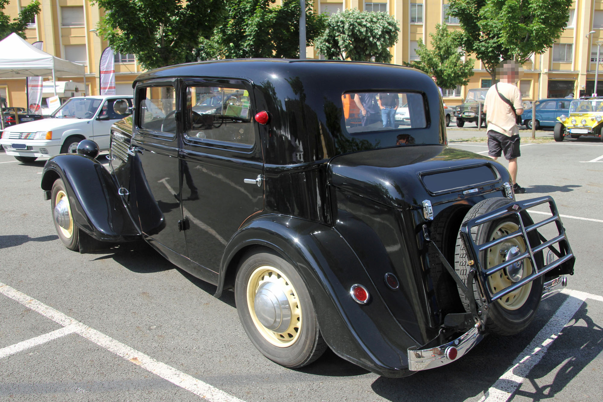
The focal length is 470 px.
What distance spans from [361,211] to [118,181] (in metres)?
2.77

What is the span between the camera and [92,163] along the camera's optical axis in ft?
14.9

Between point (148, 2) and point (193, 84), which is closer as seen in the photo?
point (193, 84)

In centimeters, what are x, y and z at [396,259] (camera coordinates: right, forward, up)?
(49, 239, -30)

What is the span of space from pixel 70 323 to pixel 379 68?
2.81 meters

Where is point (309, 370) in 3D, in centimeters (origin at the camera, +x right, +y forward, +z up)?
(5, 271, -99)

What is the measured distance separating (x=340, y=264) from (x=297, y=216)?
0.43 m

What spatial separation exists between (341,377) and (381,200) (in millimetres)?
1050

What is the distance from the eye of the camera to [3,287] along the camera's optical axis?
3.96m

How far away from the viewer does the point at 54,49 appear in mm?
38875

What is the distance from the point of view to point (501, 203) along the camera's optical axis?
2520 mm

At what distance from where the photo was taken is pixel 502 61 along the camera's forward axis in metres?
6.74

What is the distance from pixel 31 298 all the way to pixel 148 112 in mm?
1780

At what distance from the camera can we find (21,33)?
23.0m

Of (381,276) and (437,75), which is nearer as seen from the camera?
(381,276)

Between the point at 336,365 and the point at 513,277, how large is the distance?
1.13 m

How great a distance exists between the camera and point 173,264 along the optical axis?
13.8ft

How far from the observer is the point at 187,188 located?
11.2 ft

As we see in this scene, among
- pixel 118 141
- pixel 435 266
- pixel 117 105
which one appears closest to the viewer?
pixel 435 266

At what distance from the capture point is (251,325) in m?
2.90

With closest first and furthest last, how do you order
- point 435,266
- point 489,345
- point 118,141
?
1. point 435,266
2. point 489,345
3. point 118,141

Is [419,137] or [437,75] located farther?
[437,75]

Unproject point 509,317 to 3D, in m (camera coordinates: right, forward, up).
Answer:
(1.10, 2.48, -0.62)
